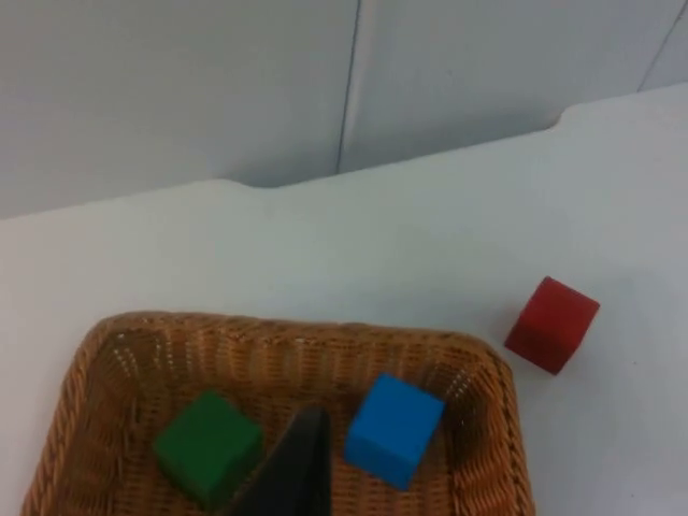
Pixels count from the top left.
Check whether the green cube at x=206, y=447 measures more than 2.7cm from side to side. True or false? true
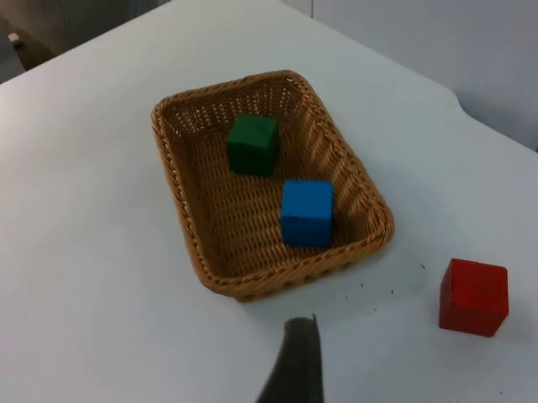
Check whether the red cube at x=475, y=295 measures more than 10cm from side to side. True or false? false
